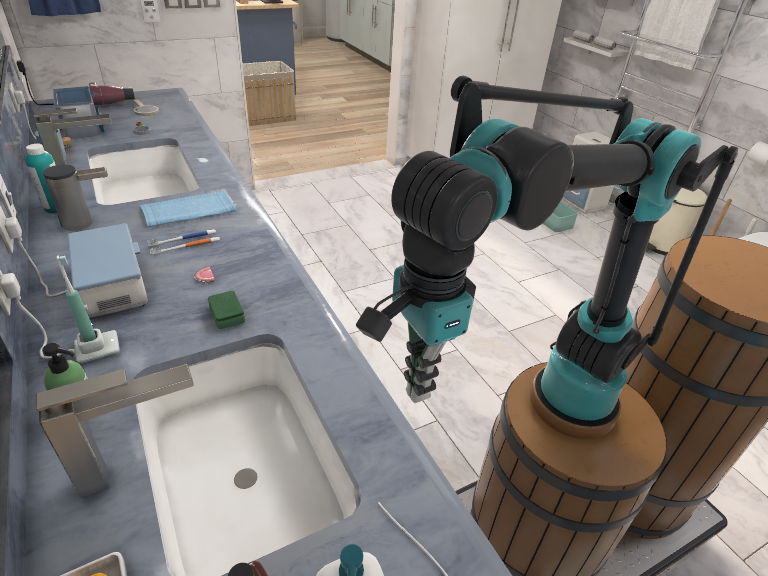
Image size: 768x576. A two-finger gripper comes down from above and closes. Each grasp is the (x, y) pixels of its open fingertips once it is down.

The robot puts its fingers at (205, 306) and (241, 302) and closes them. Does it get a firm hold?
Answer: Yes

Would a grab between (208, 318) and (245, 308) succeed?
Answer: Yes

